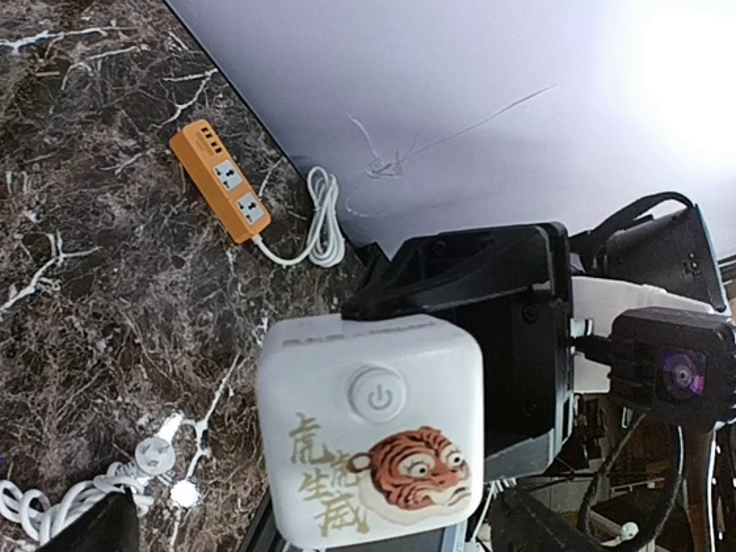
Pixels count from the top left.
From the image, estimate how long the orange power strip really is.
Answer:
15.7 cm
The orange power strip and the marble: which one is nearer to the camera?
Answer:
the marble
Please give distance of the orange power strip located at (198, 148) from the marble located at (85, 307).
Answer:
23.4 cm
